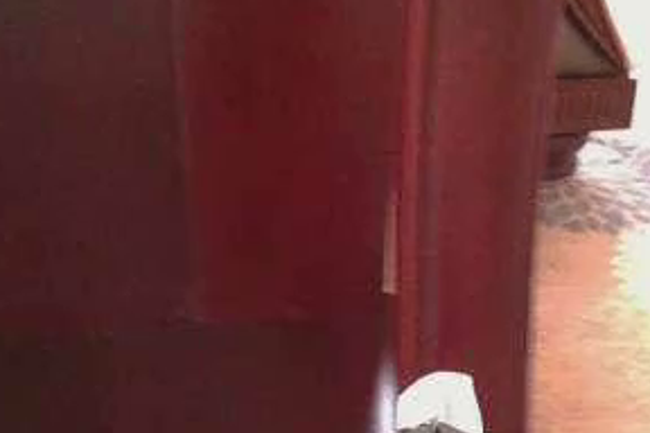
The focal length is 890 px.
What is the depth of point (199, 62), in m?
0.739
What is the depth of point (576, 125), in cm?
125.5
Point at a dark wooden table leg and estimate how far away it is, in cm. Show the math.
Location: (470, 39)
Endpoints: (406, 59), (552, 76)
Size in the image = √((552 - 406)² + (76 - 59)²) = 147 px
Real size ≈ 7.0 cm
Depth = focal length · real size / size in the image = 890 · 7.0 / 147 = 42.4 cm
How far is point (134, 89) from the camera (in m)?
0.737
